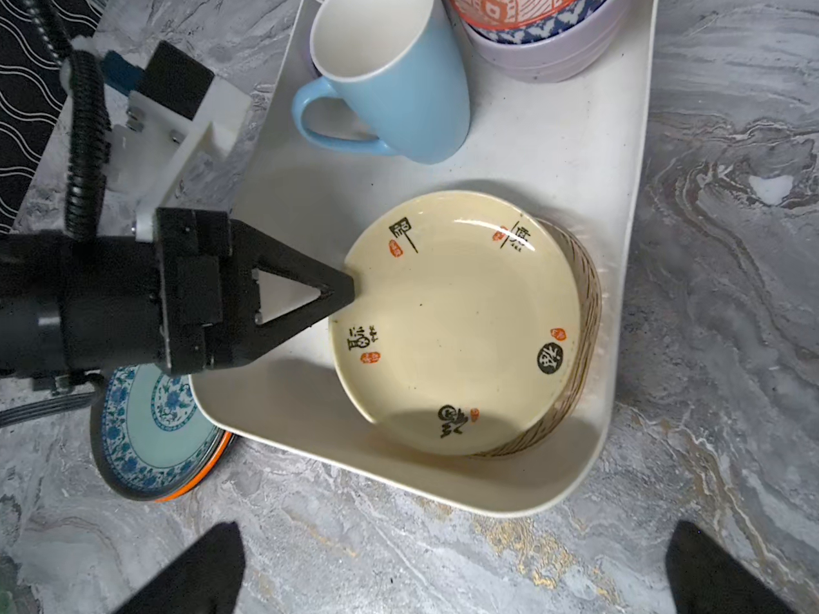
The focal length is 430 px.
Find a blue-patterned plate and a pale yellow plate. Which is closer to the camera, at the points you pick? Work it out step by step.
Blue-patterned plate: at (158, 420), depth ~ 35.4 cm
Pale yellow plate: at (457, 326), depth ~ 27.1 cm
Compare the depths: 27.1 < 35.4
Answer: pale yellow plate
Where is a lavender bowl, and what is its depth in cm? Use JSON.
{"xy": [551, 52], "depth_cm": 26.1}
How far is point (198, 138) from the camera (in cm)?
21.2
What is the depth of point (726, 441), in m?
0.226
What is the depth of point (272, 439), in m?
0.238
